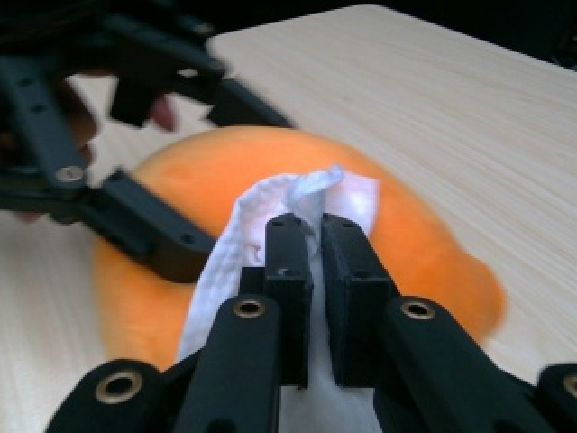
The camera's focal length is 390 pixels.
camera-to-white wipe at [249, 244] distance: 0.103 meters
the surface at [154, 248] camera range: 0.092 meters
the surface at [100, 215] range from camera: 0.089 meters
